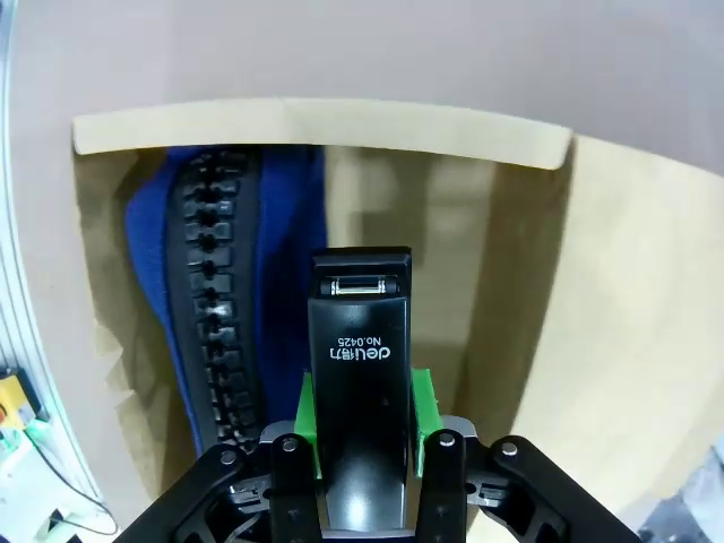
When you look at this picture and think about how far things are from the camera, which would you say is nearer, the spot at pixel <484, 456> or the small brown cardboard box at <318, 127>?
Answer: The spot at pixel <484, 456>
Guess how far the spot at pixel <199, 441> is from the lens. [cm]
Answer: ~13.9 centimetres
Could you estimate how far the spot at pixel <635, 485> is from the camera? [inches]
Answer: ~7.9 inches
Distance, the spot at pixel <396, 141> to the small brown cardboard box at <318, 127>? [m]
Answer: ~0.024 metres
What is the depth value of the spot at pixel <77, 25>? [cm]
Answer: ~17.1 centimetres
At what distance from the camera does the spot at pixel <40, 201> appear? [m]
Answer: ~0.213 metres
